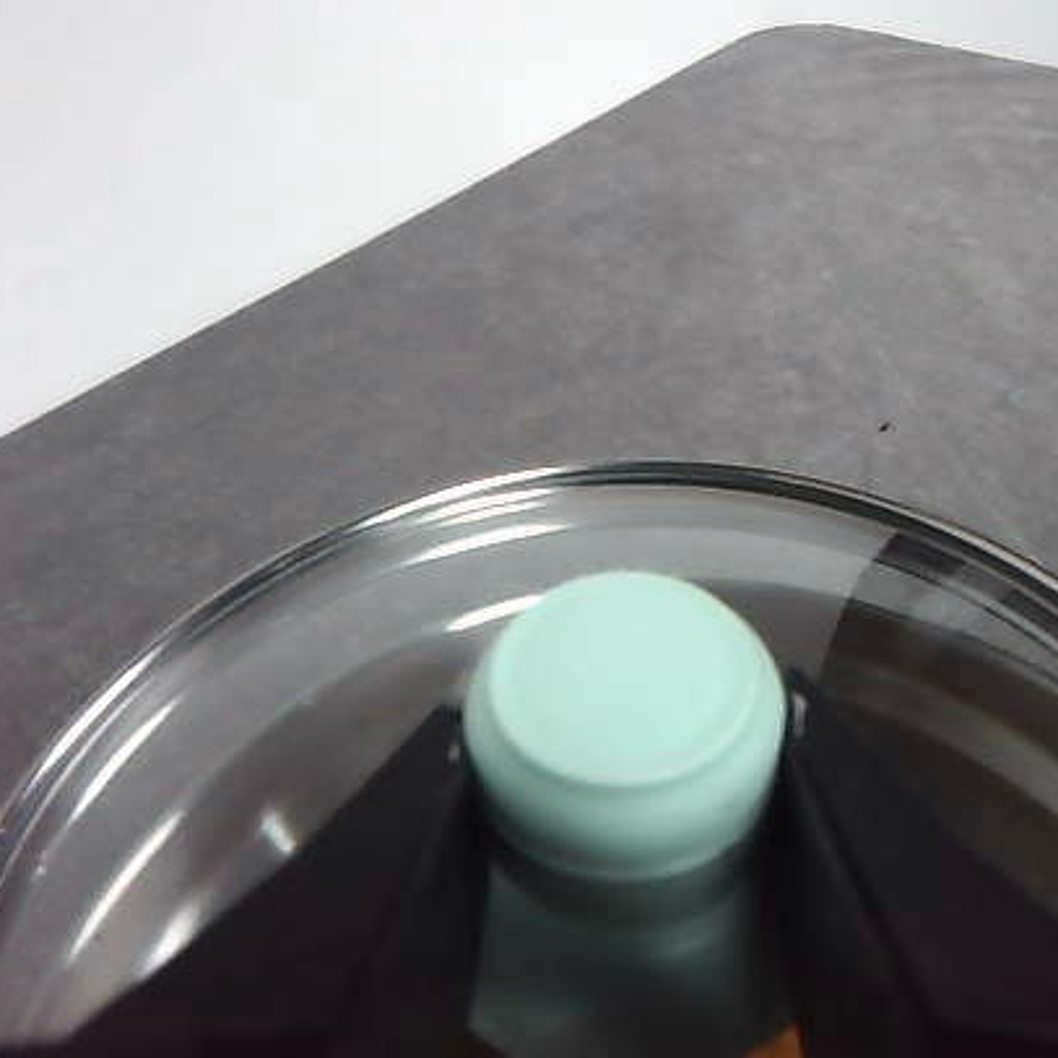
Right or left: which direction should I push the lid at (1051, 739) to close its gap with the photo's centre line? left
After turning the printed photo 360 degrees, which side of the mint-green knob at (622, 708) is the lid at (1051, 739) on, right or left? right
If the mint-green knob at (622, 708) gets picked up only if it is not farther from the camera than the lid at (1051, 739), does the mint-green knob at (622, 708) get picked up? yes
